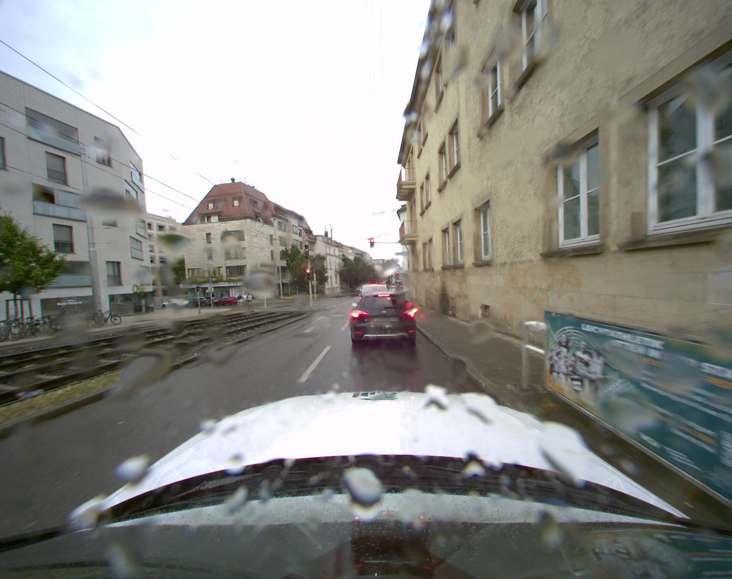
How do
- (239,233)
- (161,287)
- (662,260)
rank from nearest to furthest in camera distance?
(662,260)
(239,233)
(161,287)

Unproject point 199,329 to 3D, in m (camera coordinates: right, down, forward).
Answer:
(-8.74, 2.07, 13.91)

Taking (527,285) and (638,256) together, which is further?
(527,285)

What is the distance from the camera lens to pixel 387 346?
699 cm

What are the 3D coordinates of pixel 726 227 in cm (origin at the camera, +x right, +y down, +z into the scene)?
(338, -56, 261)

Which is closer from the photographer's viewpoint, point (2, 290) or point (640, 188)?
point (640, 188)

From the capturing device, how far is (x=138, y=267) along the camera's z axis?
3061 cm

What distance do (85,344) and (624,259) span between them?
15448 mm

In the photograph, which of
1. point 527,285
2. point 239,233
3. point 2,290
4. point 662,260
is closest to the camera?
point 662,260

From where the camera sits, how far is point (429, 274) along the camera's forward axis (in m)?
16.9

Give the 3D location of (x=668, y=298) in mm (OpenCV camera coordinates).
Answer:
(3494, 120, 3219)

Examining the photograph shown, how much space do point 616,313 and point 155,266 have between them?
3439 inches

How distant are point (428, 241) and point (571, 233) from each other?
1167 cm

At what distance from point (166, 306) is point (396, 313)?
173 feet

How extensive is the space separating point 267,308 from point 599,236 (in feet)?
91.3

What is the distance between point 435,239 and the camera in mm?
14857

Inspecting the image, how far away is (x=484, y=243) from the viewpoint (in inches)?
359

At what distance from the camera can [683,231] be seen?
312 centimetres

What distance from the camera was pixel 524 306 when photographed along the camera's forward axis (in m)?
6.34

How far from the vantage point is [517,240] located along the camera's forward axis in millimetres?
6534

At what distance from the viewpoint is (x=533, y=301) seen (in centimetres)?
601

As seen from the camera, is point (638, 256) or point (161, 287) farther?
point (161, 287)

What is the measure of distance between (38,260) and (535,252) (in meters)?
24.8
